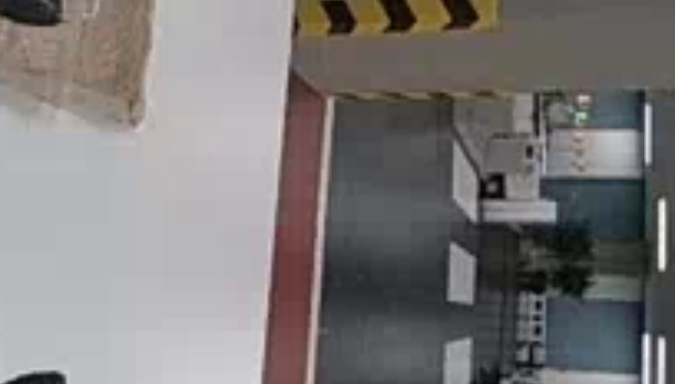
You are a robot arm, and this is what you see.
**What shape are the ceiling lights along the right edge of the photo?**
Rectangular

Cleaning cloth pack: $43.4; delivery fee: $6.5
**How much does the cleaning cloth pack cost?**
$43.4

**Is the gap between the camera and the point at (428,21) smaller than 16 feet? Write 1 for yes and 0 for no.**
1

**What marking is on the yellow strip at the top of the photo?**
Black chevrons

**Which of the two, the point at (286,266) or the spot at pixel (114,1), is further from the camera?**
The point at (286,266).

**distance from camera to the point at (471,299)?**
26.7 feet.

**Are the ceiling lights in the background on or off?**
On

